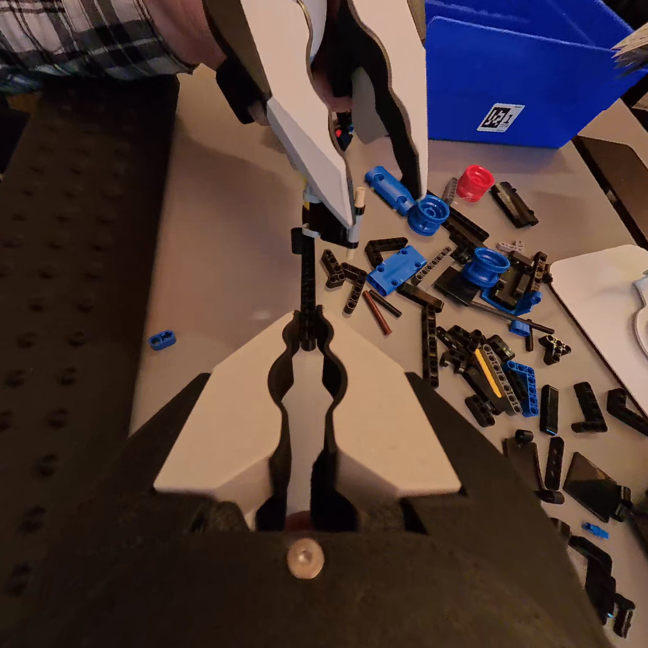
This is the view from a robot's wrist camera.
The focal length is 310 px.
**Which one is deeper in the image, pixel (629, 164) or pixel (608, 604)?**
pixel (629, 164)

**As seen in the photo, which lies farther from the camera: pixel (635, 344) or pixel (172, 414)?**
pixel (635, 344)

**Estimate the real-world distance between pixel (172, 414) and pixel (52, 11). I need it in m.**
approx. 0.311 m

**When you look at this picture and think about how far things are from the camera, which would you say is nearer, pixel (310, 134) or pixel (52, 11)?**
pixel (310, 134)

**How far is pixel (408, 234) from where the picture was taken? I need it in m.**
approx. 0.300 m

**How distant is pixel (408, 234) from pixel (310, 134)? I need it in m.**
approx. 0.177 m

